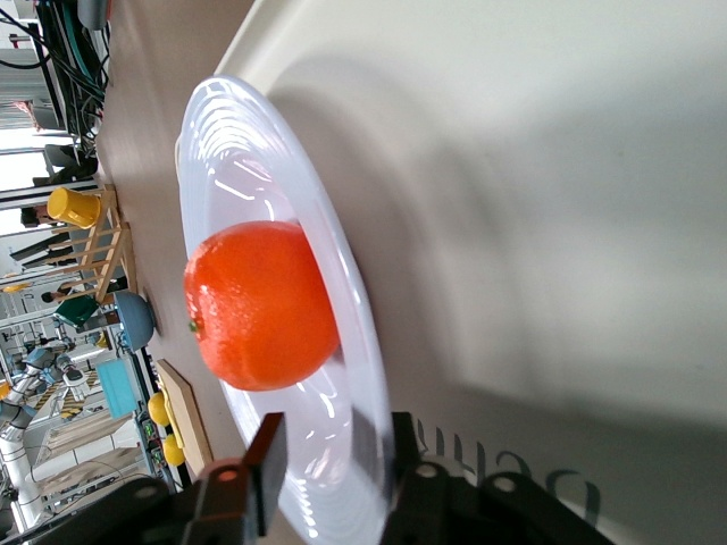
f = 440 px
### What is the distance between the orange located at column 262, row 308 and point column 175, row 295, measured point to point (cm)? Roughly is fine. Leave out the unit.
53

